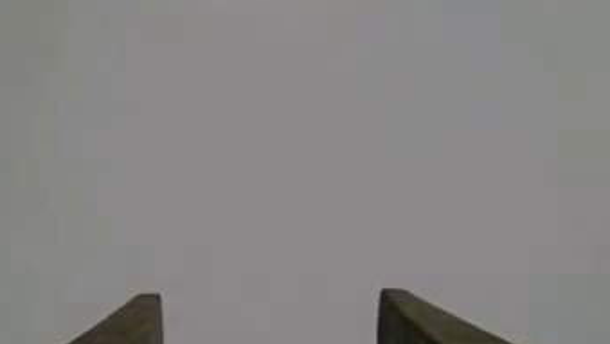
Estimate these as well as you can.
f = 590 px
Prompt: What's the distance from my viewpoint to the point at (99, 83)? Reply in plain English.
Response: The estimated depth of the point at (99, 83) from the camera is 34.7 centimetres.

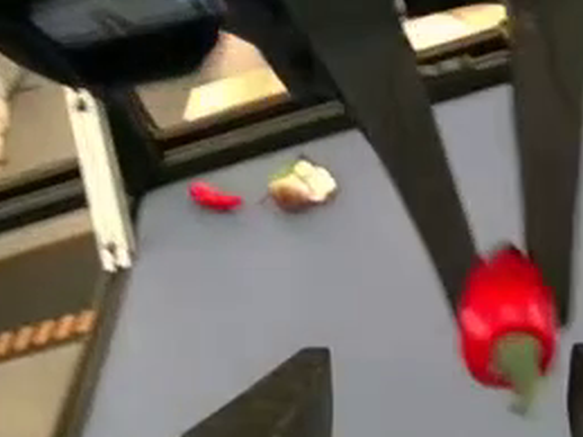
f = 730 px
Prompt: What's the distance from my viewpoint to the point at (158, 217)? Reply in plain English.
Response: The estimated depth of the point at (158, 217) from the camera is 60.9 centimetres.

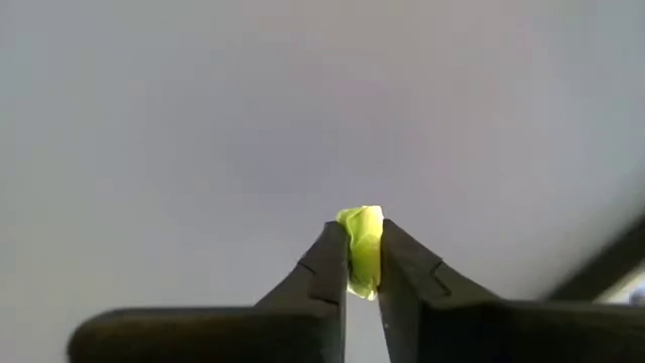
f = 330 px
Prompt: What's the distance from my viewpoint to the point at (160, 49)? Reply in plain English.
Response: The estimated depth of the point at (160, 49) from the camera is 11.0 centimetres.

